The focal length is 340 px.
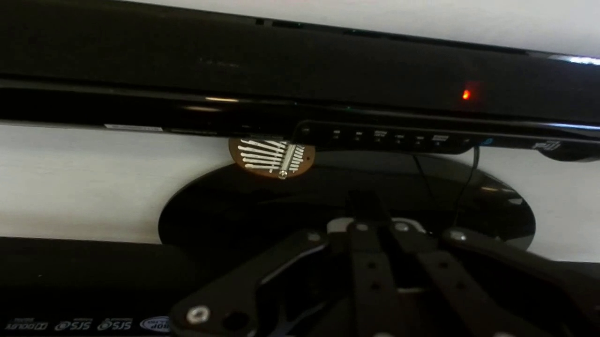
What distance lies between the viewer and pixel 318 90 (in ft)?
0.63

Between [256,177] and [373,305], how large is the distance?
0.23m

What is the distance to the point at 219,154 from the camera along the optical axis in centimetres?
29.3

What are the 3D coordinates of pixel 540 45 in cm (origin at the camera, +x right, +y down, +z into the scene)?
(18.7, -9.8, 27.0)

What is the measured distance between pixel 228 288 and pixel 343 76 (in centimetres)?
14.0

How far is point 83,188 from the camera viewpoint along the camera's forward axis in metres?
0.30

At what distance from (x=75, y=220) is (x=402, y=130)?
1.005ft

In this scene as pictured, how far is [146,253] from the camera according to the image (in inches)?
11.04

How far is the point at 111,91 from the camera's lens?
0.17 metres

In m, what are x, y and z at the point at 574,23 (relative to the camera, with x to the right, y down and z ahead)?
(0.207, -0.112, 0.262)

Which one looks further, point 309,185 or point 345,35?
point 309,185

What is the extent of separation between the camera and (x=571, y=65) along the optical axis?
0.763ft

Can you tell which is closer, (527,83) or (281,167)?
(527,83)

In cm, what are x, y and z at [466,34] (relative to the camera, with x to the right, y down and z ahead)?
(12.4, -10.3, 26.0)

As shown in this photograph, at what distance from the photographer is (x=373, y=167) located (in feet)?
1.03

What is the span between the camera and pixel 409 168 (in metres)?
0.32

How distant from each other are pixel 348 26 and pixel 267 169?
123 mm

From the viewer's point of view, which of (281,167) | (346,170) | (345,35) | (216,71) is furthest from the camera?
(346,170)

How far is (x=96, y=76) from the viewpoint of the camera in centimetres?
17.1

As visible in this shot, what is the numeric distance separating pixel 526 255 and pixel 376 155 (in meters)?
0.20

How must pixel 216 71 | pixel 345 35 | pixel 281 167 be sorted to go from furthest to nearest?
1. pixel 281 167
2. pixel 345 35
3. pixel 216 71

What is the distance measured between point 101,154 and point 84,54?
0.433 feet

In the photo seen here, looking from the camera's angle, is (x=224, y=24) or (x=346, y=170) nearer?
(x=224, y=24)
